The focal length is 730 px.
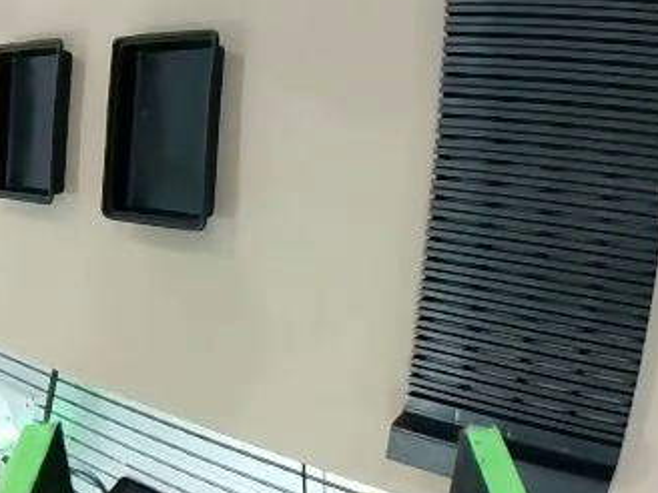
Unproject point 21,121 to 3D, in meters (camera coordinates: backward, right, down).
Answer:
(-0.831, -0.382, -0.158)

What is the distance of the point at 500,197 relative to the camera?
52.8 centimetres

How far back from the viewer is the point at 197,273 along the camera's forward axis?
706 mm

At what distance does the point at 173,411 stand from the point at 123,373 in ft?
0.27

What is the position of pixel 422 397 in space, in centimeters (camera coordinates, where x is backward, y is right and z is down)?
(-56.9, 7.6, 12.2)

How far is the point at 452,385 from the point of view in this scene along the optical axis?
1.823ft

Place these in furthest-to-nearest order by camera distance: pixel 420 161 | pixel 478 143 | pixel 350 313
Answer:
pixel 350 313 → pixel 420 161 → pixel 478 143

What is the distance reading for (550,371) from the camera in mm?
517

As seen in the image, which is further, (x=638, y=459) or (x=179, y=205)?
(x=179, y=205)

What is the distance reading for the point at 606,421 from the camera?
1.630ft

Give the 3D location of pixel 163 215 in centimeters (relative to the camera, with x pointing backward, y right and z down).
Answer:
(-70.0, -16.4, -3.1)

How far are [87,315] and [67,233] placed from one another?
3.91 inches

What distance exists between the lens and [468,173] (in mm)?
537

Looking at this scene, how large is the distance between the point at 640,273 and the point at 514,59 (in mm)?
181

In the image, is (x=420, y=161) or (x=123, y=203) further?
(x=123, y=203)

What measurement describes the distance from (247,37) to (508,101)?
26.5 cm

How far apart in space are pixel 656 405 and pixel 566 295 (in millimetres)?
112

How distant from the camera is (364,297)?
0.62 m

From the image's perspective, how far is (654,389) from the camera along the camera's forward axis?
0.49 metres

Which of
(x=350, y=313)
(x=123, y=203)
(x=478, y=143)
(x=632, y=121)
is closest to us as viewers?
(x=632, y=121)

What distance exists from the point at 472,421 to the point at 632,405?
12.7 centimetres

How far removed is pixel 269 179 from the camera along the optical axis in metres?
0.65

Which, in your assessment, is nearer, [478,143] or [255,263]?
[478,143]
